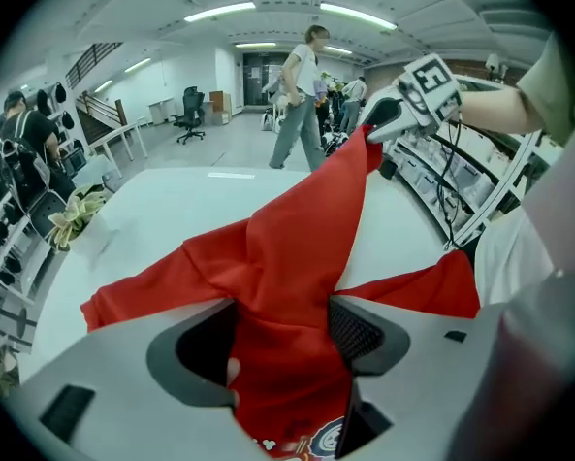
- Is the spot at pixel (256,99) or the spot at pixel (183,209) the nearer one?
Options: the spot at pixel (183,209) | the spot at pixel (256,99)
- the spot at pixel (183,209)
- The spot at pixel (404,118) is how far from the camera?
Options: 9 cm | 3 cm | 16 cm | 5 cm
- 16 cm
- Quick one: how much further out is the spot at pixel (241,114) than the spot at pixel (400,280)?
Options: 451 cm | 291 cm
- 451 cm
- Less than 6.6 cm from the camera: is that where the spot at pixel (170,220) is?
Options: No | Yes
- No
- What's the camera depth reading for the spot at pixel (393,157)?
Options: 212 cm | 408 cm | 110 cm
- 212 cm
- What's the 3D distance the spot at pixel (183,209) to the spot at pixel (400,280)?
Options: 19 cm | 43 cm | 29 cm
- 29 cm
